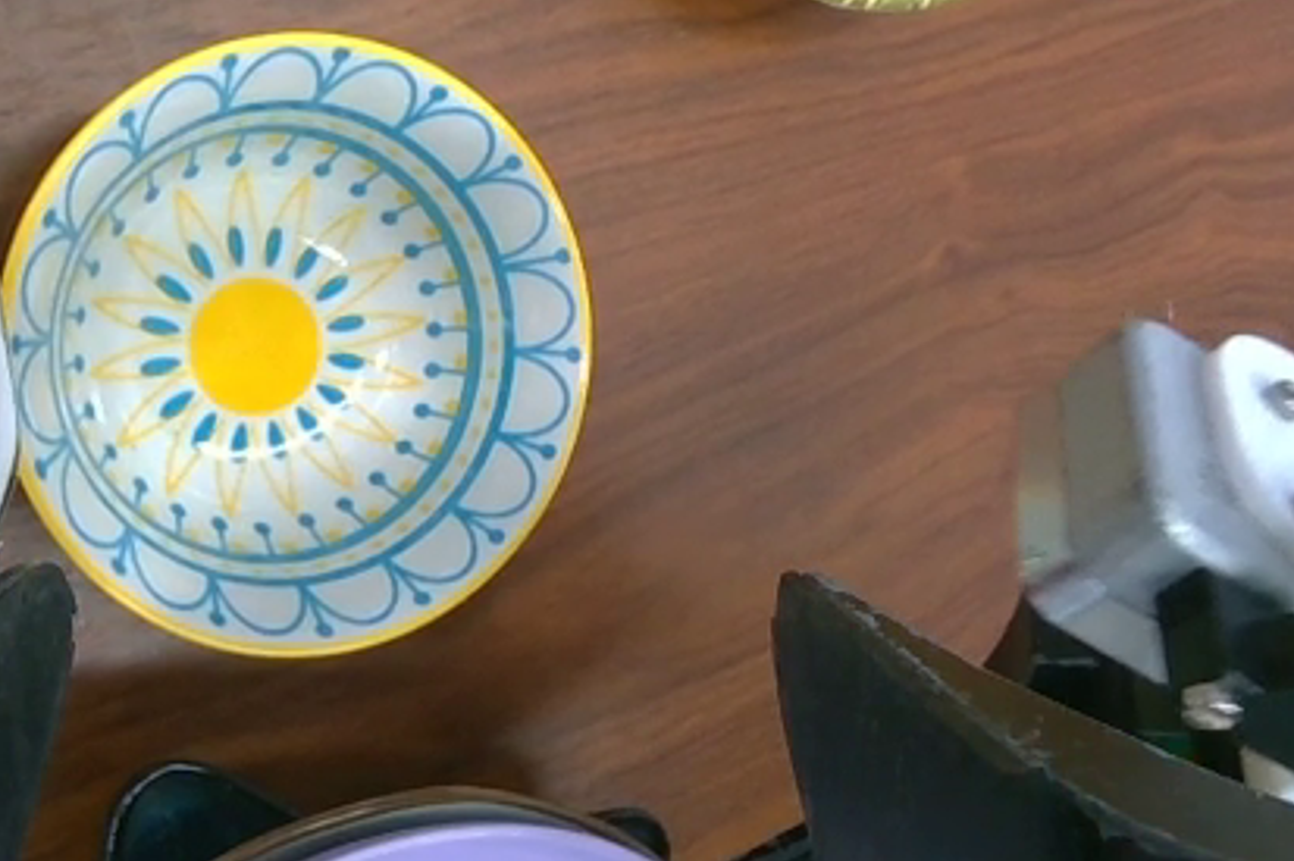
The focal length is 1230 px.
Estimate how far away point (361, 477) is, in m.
0.283
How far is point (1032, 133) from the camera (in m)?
0.423
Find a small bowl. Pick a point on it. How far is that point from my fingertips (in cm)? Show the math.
Where the fingertips would meet: pixel (419, 591), depth: about 14.8 cm
Small bowl: pixel (296, 283), depth: about 28.0 cm
Forward = object depth - fingertip depth = 28.0 - 14.8 = 13.2 cm
Right of the fingertips: about -3.6 cm
Down from the fingertips: about -4.9 cm
Distance = sqrt(forward^2 + right^2 + down^2) = sqrt(13.2^2 + (-3.6)^2 + (-4.9)^2) = 14.5 cm
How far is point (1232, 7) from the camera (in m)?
0.481
